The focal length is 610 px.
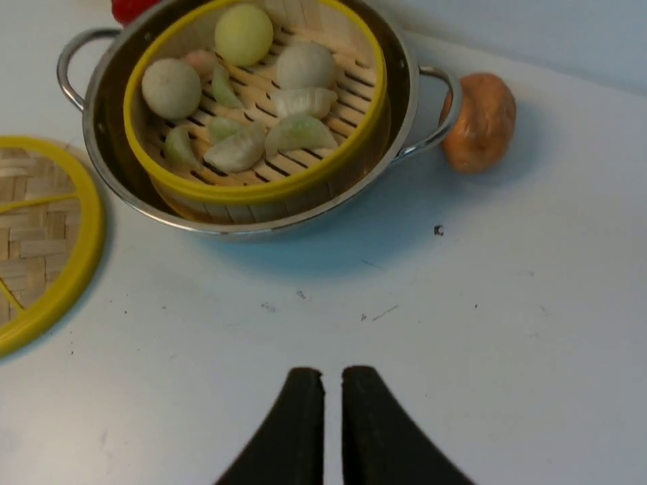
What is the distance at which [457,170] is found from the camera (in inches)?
20.53

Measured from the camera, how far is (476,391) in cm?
44.2

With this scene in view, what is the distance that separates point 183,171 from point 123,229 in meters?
0.08

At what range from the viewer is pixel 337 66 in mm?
548

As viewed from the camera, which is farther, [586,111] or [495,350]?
[586,111]

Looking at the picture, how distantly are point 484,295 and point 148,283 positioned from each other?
27.6cm

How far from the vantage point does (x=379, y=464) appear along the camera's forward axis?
81mm

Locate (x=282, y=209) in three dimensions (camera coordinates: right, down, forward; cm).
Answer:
(-3.1, -2.5, 45.8)

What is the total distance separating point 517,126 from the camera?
55.9 cm

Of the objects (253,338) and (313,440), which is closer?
(313,440)

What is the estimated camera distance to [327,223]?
52.8 centimetres

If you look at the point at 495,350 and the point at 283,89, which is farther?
the point at 283,89

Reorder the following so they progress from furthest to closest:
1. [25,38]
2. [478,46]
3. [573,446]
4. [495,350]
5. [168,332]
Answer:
[25,38], [478,46], [168,332], [495,350], [573,446]

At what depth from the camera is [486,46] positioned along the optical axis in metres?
0.61

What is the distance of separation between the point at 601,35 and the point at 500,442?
1.168ft

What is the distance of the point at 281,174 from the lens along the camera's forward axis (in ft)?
1.64

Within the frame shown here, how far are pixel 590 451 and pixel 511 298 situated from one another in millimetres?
120

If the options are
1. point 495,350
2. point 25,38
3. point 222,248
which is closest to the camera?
point 495,350

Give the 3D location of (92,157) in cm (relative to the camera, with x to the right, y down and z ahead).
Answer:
(-18.2, -6.7, 48.1)

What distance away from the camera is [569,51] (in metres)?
0.57

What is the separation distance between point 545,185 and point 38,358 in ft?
1.45

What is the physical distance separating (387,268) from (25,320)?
293 mm

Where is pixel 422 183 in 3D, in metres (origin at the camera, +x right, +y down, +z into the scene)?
(0.087, -0.052, 0.539)
